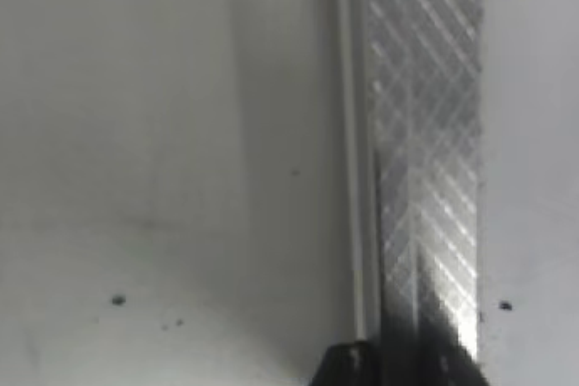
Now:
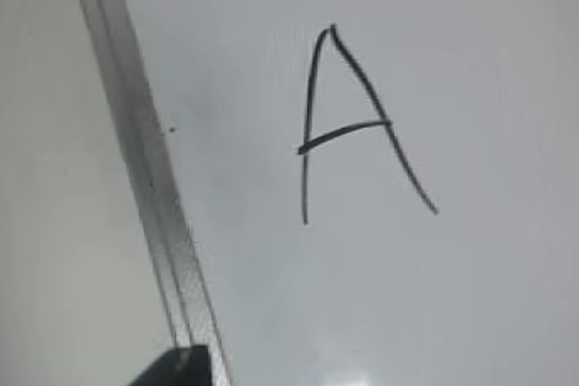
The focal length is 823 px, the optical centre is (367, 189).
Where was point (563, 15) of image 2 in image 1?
out of view
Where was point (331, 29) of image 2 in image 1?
out of view
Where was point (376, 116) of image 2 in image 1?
out of view
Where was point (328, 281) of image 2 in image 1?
out of view
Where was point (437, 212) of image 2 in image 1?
out of view
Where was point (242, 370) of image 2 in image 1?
out of view
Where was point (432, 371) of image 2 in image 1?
out of view
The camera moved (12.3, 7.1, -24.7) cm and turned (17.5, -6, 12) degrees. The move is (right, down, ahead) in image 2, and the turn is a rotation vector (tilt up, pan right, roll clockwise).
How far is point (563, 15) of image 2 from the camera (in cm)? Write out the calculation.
In image 1: out of view, so can't triangulate
Estimated depth ≈ 39.6 cm
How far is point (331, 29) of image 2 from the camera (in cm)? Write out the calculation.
In image 1: out of view, so can't triangulate
Estimated depth ≈ 37.2 cm
